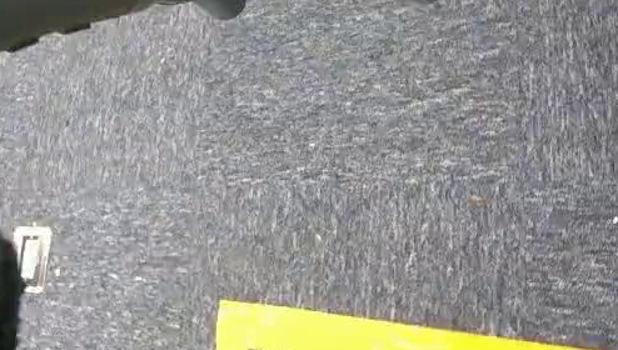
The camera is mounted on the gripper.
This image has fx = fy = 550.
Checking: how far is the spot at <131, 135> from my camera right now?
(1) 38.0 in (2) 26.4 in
1
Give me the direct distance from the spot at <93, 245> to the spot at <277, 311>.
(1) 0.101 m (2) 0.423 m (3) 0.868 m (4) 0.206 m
2
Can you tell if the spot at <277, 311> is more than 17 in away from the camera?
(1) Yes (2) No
1
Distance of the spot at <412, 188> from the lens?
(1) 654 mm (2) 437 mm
1
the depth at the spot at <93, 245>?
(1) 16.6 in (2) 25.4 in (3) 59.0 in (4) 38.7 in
4
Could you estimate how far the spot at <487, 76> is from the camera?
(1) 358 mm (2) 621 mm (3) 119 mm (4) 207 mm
2
